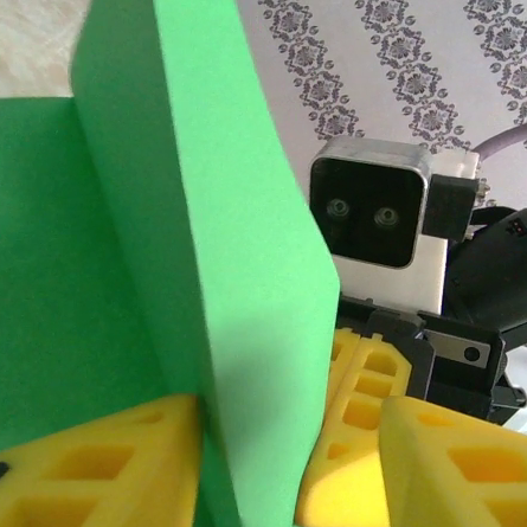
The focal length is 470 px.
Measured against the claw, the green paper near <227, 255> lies left.
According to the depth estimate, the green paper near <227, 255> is 8 cm from the camera.
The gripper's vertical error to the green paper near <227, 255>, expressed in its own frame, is 4 cm up.
